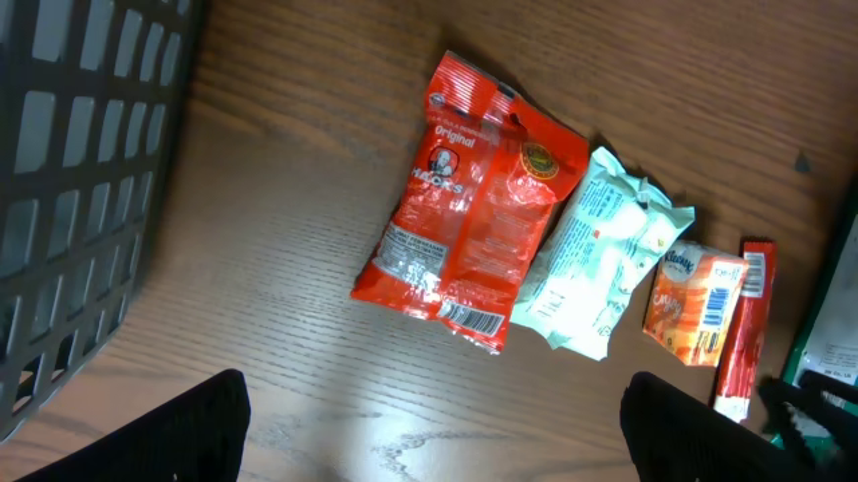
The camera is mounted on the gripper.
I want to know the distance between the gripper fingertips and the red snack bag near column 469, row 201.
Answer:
18.0 cm.
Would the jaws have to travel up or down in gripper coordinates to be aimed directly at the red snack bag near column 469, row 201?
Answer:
Down.
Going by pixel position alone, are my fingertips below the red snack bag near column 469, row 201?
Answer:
Yes.
